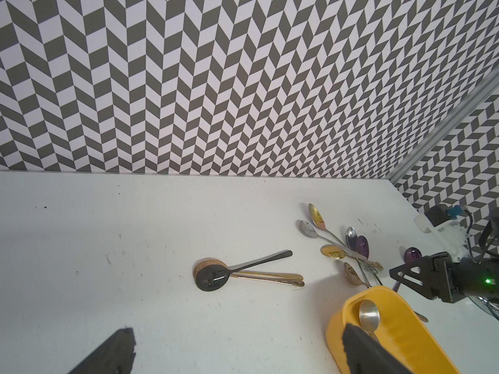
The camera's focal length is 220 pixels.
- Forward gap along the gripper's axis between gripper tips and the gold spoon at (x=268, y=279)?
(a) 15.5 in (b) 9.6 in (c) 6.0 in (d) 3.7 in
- (b) 9.6 in
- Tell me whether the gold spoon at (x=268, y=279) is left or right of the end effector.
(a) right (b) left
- (a) right
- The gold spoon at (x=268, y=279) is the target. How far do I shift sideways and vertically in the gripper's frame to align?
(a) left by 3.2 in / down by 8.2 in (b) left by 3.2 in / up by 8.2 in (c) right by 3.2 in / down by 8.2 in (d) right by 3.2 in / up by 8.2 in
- (c) right by 3.2 in / down by 8.2 in
